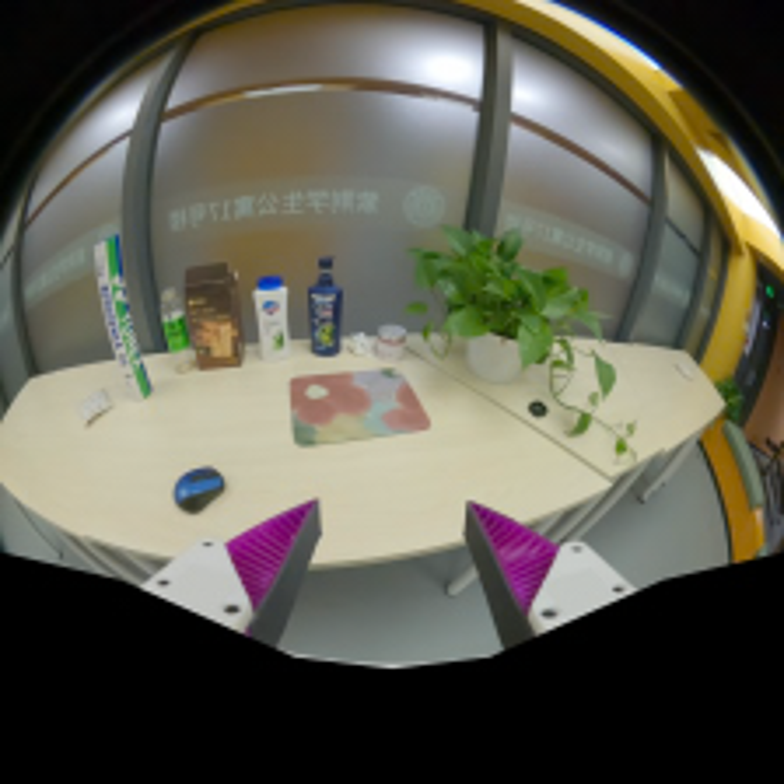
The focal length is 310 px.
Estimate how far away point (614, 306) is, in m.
1.11
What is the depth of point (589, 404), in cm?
70.1
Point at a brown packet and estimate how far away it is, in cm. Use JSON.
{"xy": [211, 316], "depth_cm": 57.9}
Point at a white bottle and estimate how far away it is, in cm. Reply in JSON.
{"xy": [271, 316], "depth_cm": 63.6}
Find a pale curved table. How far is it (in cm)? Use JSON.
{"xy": [369, 491], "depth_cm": 44.9}
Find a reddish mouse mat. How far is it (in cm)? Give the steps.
Location: (358, 407)
Endpoints: (291, 412), (416, 401)
Size in pixels = √((416 − 291)² + (412 − 401)²) = 125 px
True size ≈ 25.4 cm
Distance = focal length × true size / size in pixels = 310 × 25.4 / 125 = 63.0 cm
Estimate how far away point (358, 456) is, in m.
0.50
